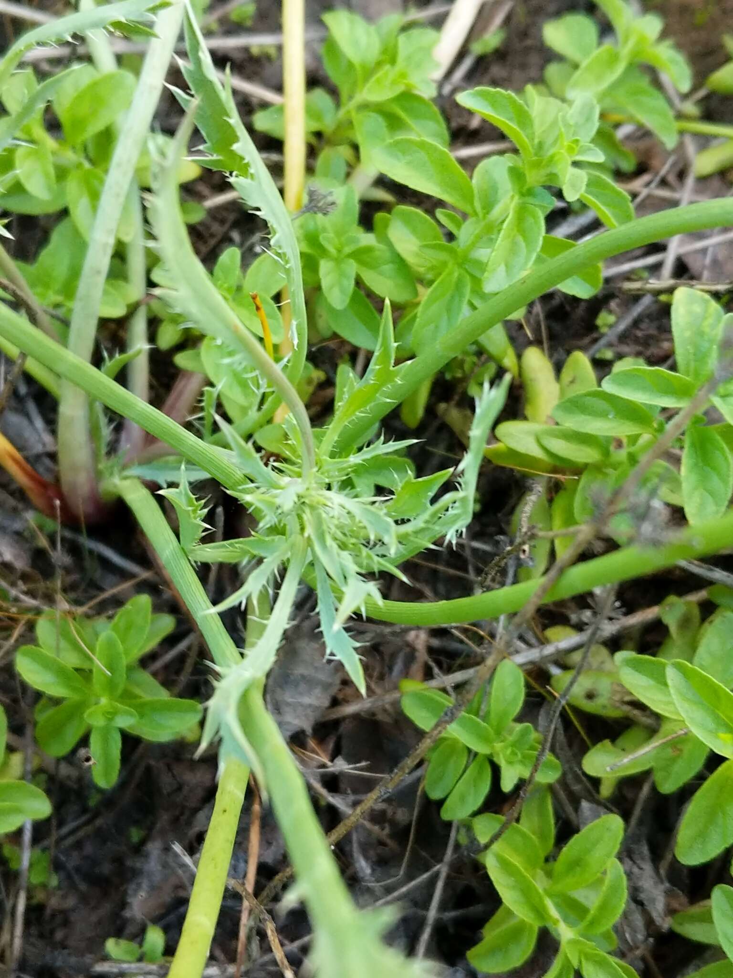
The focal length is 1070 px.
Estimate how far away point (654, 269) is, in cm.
37.9
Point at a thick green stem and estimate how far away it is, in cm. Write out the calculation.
Position in the image: (298, 823)
Opposite edges: (249, 690), (353, 972)
Size in the image = √((353 - 249)² + (972 - 690)²) = 301 px
Actual size ≈ 5.5 cm
Depth = focal length × actual size / size in the image = 1070 × 5.5 / 301 = 19.6 cm
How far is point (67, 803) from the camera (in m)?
0.33
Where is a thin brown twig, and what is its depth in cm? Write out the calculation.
Position in the image: (521, 657)
Opposite edges: (321, 719), (706, 596)
Size in the image = √((706 - 321)² + (719 - 596)²) = 404 px
Actual size ≈ 12.2 cm
Depth = focal length × actual size / size in the image = 1070 × 12.2 / 404 = 32.3 cm
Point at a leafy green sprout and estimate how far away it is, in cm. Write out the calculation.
Position in the image: (102, 685)
Opposite edges: (51, 614), (145, 739)
Size in the image = √((145 - 51)² + (739 - 614)²) = 156 px
Actual size ≈ 4.3 cm
Depth = focal length × actual size / size in the image = 1070 × 4.3 / 156 = 29.5 cm
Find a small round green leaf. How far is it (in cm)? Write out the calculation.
Position in the image: (604, 415)
Opposite edges: (555, 408), (654, 421)
Size in the image = √((654 - 555)² + (421 - 408)²) = 100 px
Actual size ≈ 2.8 cm
Depth = focal length × actual size / size in the image = 1070 × 2.8 / 100 = 30.0 cm
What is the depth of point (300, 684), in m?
0.33
